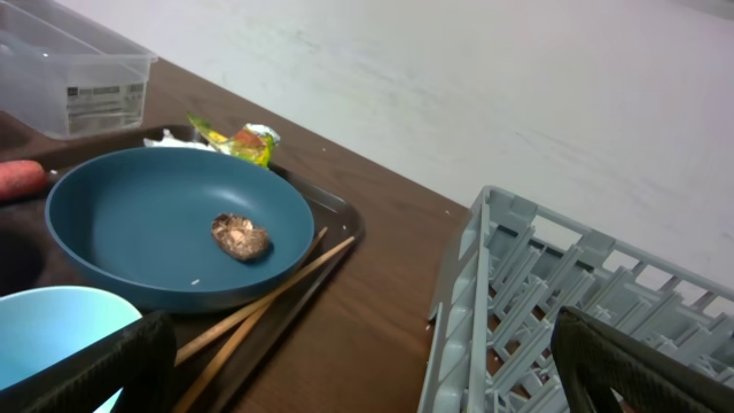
Q: If the brown tray at <37, 267> were shoved to the left across the picture, would it head toward the middle or the edge?
A: The edge
Q: Should a rope on the brown tray at <37, 267> be pulled rightwards to centre it in the frame?
A: Yes
